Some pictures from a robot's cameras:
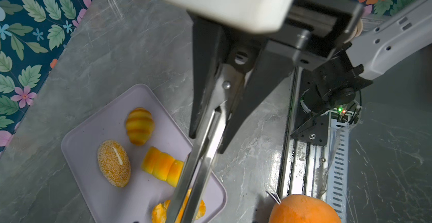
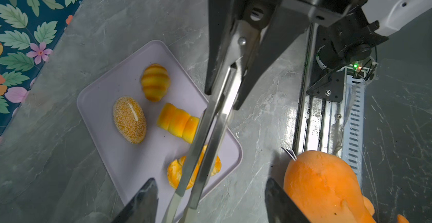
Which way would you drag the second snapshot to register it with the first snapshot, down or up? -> down
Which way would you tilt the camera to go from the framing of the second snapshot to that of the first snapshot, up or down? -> up
